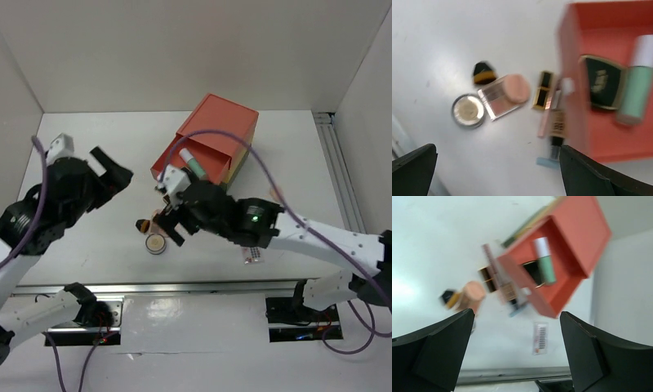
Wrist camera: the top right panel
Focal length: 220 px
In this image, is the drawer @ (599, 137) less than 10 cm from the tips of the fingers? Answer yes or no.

no

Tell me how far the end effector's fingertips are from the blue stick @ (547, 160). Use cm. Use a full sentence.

The distance separating the blue stick @ (547, 160) from the fingertips is 27.4 cm.

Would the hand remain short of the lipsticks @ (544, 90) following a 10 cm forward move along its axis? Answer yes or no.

yes

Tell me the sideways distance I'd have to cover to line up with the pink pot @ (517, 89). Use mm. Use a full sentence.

The horizontal offset in the image from the tool tip to the pink pot @ (517, 89) is 26 mm to the right.

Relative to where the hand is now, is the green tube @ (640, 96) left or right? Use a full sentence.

For alignment with the green tube @ (640, 96), the direction of travel is right.

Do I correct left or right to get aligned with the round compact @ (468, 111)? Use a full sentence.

Relative to the gripper, the round compact @ (468, 111) is on the left.

